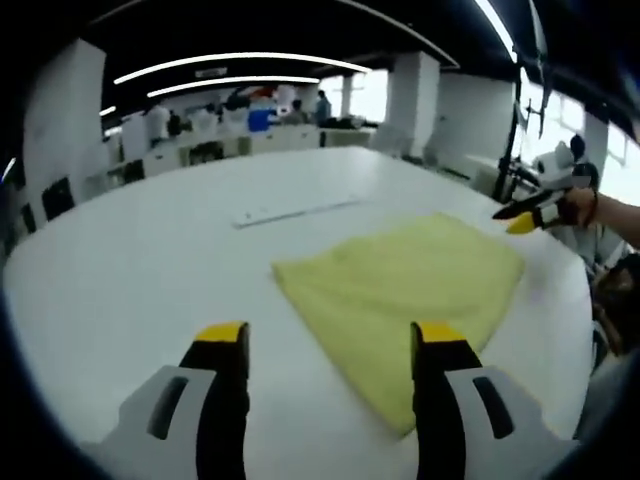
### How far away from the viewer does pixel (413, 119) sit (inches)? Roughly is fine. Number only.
134

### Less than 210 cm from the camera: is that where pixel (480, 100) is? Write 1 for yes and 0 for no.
0

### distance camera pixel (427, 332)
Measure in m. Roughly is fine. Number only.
0.09

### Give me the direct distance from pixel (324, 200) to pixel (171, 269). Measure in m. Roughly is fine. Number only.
0.32

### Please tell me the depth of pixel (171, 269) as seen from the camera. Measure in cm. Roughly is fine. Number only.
24

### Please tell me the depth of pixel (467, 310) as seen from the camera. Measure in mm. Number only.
199

